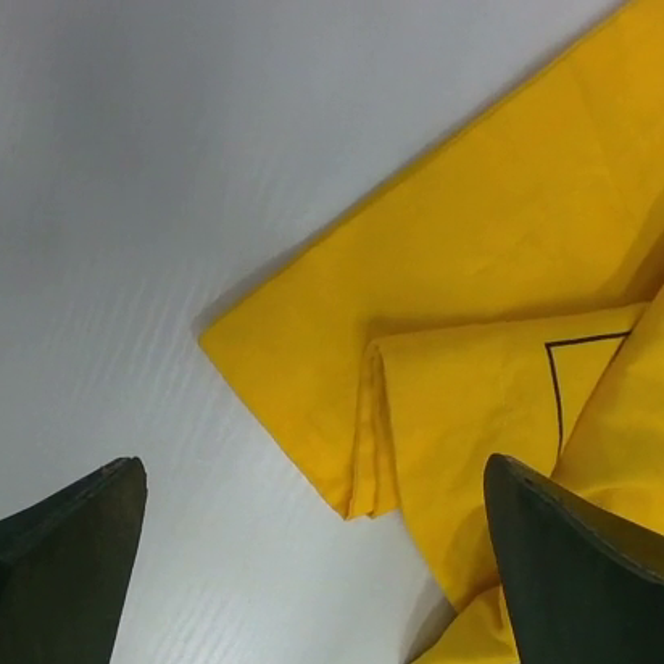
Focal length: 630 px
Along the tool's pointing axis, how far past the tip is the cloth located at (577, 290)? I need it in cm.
Approximately 9.9 cm.

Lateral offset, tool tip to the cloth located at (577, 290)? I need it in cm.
Approximately 10.0 cm to the right.

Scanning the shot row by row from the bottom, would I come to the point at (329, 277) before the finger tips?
No.

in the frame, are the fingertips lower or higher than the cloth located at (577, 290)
In the frame, the fingertips appear lower than the cloth located at (577, 290).

